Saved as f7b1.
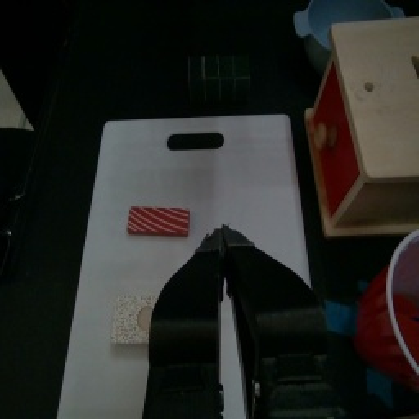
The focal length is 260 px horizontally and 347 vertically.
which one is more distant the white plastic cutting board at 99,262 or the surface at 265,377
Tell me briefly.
That would be the white plastic cutting board at 99,262.
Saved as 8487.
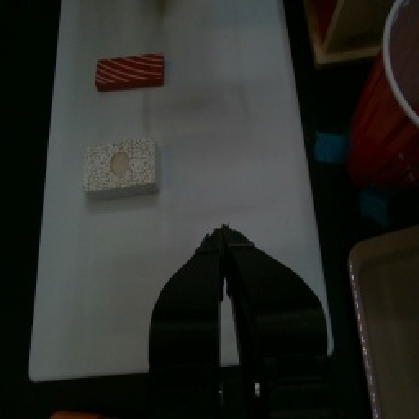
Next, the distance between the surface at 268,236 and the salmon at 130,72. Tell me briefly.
That's roughly 193 millimetres.
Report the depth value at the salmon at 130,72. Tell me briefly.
The camera is 273 millimetres from the salmon at 130,72.
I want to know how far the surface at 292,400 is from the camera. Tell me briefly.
Looks like 65 millimetres.
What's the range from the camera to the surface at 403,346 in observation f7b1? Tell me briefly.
The depth is 172 millimetres.
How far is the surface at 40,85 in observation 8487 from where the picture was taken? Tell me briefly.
Its depth is about 292 millimetres.
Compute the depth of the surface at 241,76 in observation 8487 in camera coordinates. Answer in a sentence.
The camera is 277 millimetres from the surface at 241,76 in observation 8487.
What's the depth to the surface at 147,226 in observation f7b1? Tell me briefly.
Looks like 305 millimetres.
